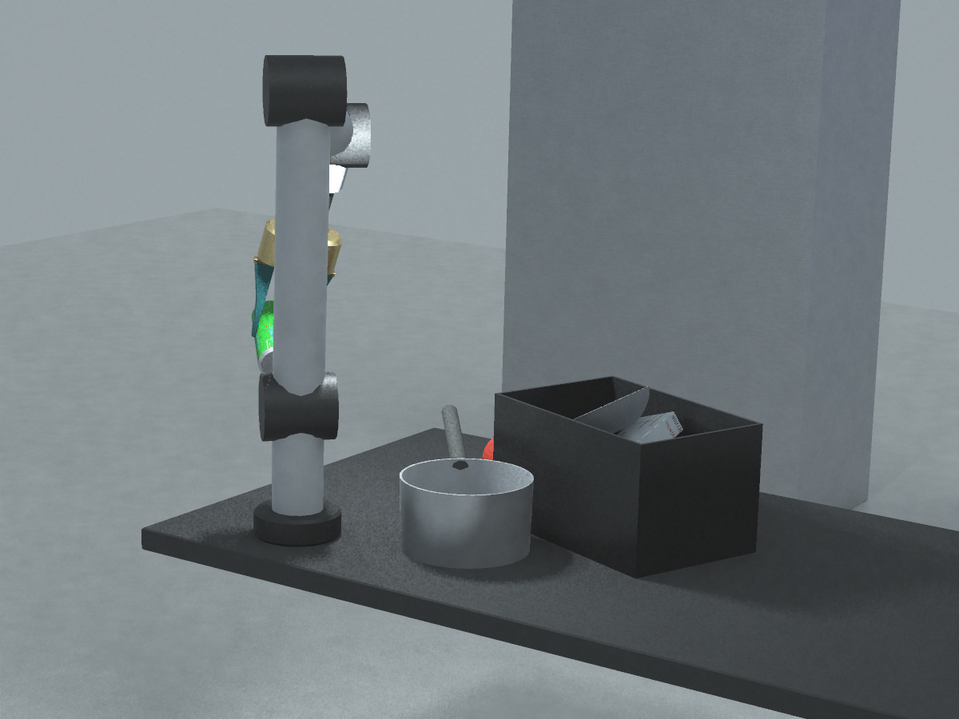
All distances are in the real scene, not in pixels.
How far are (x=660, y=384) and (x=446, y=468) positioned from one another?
2.222 metres

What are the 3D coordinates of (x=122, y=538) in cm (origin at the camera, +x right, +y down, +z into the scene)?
(-77.5, 38.8, 483.7)

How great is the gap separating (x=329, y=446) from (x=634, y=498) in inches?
116.06

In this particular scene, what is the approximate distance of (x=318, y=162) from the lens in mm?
2704

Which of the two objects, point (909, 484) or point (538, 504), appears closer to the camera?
point (538, 504)

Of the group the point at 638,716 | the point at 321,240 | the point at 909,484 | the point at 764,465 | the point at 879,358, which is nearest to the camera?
the point at 321,240

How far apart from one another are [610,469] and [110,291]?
194.20 inches

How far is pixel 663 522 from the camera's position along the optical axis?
2741 millimetres

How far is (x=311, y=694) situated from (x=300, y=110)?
1589 mm

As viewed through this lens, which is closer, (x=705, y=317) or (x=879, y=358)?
(x=705, y=317)

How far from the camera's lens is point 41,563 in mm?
4654

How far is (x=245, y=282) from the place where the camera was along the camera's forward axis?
7.669m

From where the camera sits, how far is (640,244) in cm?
502.8

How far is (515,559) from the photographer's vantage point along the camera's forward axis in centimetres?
278.3

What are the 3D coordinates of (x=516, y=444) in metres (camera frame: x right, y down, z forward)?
(0.048, 0.111, 2.903)

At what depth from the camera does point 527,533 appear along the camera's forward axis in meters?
2.799

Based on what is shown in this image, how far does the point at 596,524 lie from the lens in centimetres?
278.3
